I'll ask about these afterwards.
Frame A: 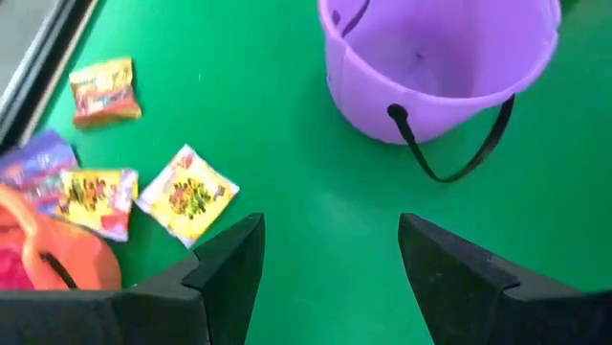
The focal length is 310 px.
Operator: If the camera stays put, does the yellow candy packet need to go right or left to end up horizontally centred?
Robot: right
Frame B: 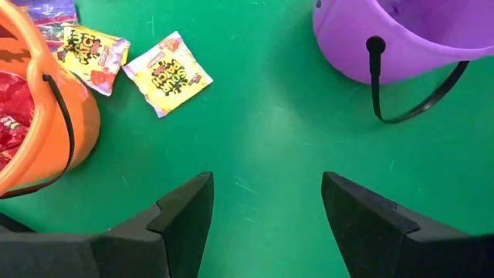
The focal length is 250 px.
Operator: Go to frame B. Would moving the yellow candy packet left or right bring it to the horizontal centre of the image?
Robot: right
